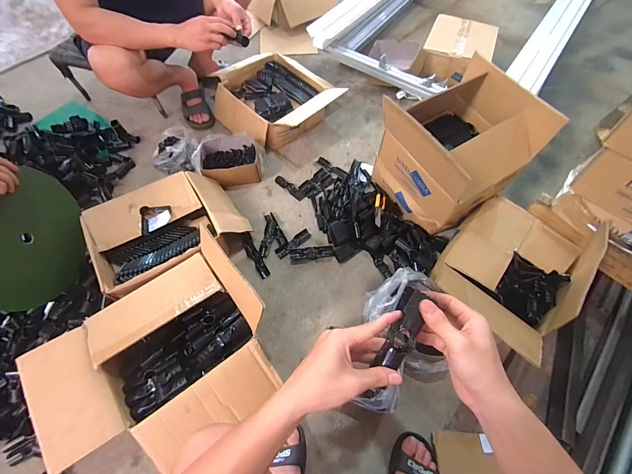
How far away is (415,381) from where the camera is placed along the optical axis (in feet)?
2.651

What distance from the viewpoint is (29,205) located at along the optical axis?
2.482ft

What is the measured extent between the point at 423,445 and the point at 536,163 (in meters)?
1.048

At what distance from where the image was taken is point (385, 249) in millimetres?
947

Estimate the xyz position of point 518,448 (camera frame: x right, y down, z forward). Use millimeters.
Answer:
(210, 219, 319)

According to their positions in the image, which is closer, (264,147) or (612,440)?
(612,440)

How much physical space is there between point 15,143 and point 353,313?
124.3cm

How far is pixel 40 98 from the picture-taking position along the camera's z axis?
1.332 meters

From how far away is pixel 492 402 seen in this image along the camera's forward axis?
33.2cm

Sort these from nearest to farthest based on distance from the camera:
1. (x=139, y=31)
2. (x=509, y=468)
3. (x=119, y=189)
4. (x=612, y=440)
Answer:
(x=509, y=468), (x=612, y=440), (x=139, y=31), (x=119, y=189)

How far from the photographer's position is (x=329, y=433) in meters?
0.745

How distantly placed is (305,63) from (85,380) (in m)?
1.454

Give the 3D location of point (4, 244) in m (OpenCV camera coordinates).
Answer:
(-0.715, 0.017, 0.706)

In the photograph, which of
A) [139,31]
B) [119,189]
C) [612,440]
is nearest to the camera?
[612,440]

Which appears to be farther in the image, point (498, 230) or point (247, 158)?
point (247, 158)

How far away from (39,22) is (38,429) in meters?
1.934

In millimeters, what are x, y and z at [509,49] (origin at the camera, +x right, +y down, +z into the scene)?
(907, -882, 1445)

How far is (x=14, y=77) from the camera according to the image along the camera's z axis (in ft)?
4.500

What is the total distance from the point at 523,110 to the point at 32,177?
123.4cm

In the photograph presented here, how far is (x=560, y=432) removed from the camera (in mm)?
733

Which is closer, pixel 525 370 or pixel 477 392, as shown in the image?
pixel 477 392

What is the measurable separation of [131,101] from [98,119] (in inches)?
7.20

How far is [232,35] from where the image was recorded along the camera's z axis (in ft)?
3.073
